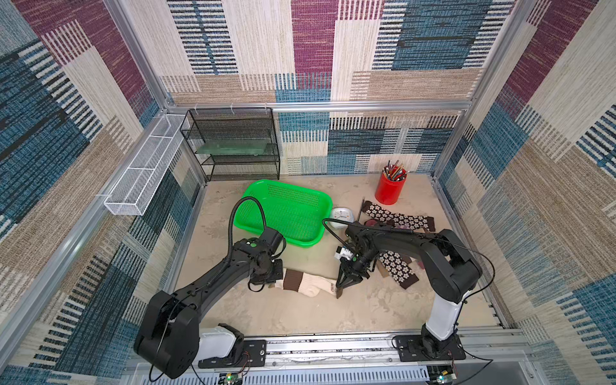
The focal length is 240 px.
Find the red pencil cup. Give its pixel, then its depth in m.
(390, 186), 1.043 m
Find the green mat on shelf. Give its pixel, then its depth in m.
(247, 148), 0.944 m
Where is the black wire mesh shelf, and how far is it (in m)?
(231, 147), 0.964 m
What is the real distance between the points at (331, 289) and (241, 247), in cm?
40.7
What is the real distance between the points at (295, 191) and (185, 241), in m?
0.52
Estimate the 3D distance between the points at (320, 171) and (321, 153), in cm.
11.0
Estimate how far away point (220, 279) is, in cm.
50.4
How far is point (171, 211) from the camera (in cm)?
99.1
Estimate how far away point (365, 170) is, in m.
1.26
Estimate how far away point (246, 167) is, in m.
1.21
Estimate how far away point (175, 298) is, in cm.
44.2
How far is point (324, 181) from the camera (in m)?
1.21
